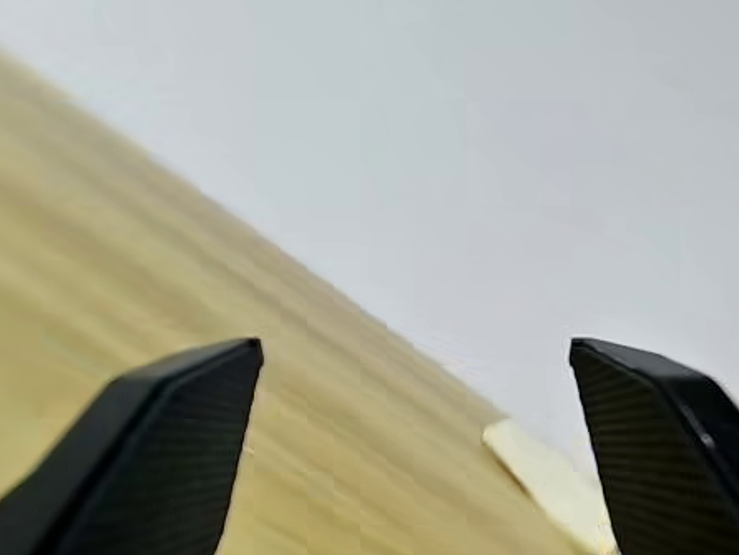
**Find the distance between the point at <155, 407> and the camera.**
Approximately 6.4 centimetres

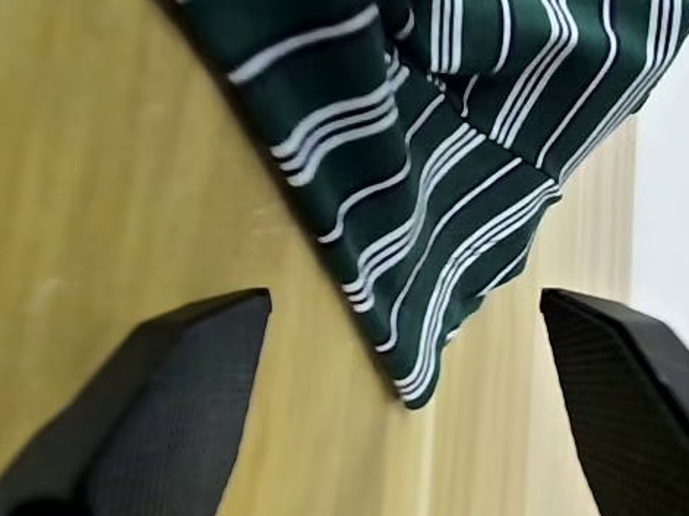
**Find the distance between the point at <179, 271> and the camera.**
Approximately 10.9 centimetres

